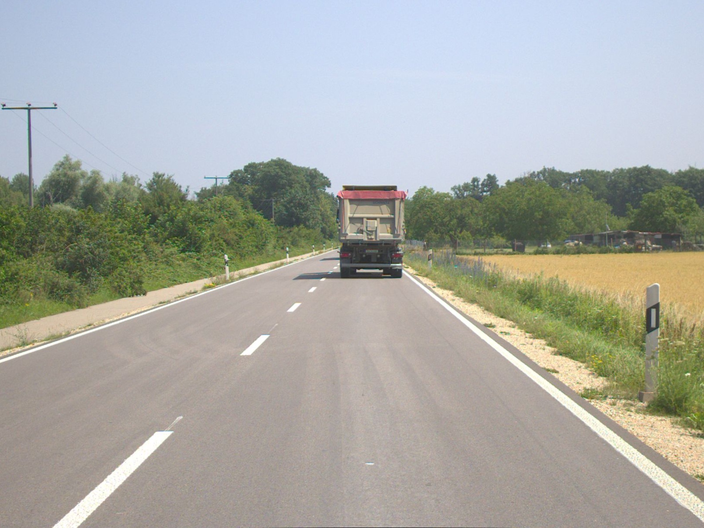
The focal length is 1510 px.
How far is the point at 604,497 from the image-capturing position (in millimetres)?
8927

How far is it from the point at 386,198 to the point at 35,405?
142 feet

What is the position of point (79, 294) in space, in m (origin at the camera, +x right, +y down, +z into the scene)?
(-7.95, 0.89, 44.14)

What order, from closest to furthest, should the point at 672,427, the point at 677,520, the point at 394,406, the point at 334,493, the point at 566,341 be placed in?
the point at 677,520 → the point at 334,493 → the point at 672,427 → the point at 394,406 → the point at 566,341

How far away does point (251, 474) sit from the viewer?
9.82 metres

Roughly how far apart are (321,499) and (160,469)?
1.53m

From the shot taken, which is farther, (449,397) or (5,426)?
(449,397)

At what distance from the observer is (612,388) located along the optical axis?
52.9ft

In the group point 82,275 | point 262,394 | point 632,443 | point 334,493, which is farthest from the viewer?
point 82,275

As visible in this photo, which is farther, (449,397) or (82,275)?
(82,275)

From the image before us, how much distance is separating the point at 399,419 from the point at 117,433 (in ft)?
7.80

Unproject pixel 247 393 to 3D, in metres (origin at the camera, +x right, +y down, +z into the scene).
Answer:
(-1.03, 1.27, 14.92)

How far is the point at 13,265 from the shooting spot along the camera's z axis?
128 ft

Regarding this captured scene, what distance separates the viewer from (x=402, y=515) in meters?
8.41

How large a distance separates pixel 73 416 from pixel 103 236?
122 feet

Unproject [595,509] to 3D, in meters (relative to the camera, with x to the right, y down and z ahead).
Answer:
(1.39, 1.38, 8.55)

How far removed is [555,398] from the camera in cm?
1448

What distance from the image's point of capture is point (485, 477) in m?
9.77

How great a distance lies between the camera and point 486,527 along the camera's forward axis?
26.5ft

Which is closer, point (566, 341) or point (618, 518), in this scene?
point (618, 518)

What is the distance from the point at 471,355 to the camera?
19.6m

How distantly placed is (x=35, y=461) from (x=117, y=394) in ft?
15.6

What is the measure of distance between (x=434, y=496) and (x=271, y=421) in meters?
3.85
